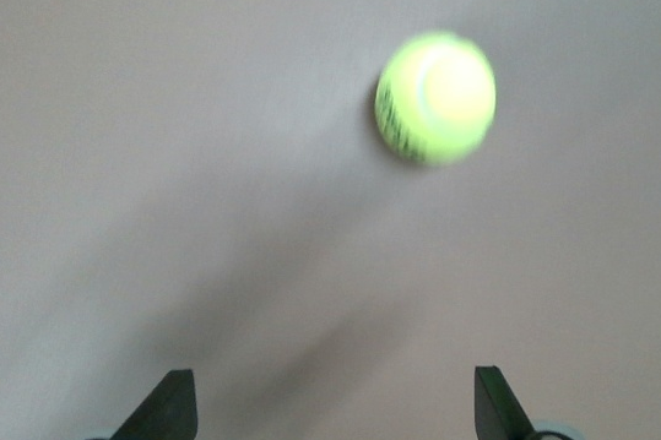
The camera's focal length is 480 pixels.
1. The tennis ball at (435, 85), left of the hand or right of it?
Right.
